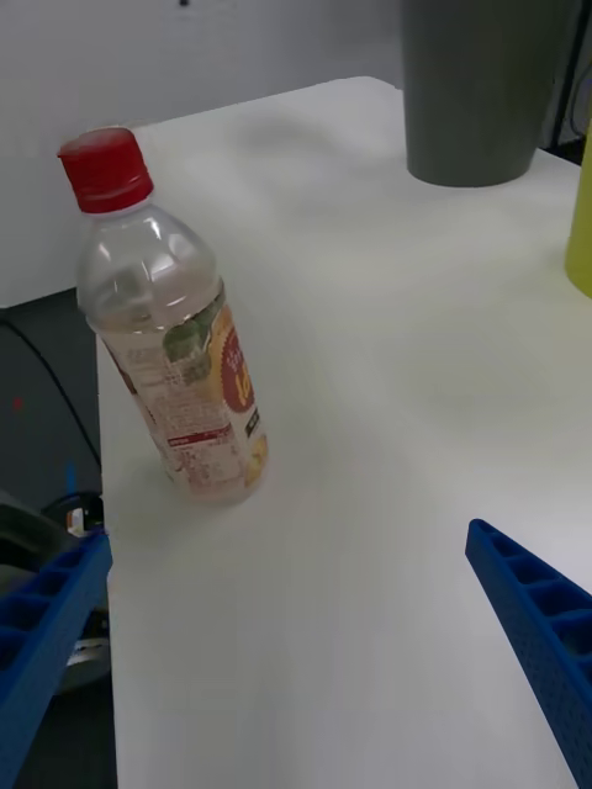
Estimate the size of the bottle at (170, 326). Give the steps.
Actual size ≈ 20.7 cm
Edge pixels: (72, 140), (255, 486)
Apparent size = √((255 - 72)² + (486 - 140)²) = 391 px
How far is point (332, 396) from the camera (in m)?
0.37
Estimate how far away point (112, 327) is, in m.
0.21
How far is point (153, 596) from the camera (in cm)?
26.9
